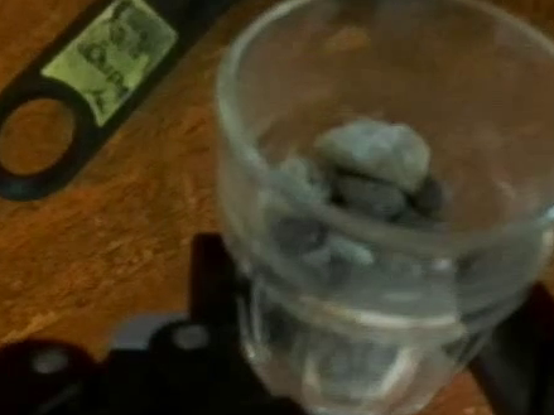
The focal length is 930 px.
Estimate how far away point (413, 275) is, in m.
0.125
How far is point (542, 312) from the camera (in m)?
0.138
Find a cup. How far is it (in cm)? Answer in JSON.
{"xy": [385, 63], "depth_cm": 14.9}
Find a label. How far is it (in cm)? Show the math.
Pixel: (110, 57)
Edge pixels: (76, 92), (154, 11)
Apparent span = sqrt((154 - 76)^2 + (92 - 11)^2) = 112 px
True span: about 2.4 cm
Depth = focal length * true span / apparent span = 930 * 2.4 / 112 = 19.9 cm
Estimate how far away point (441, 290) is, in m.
0.126
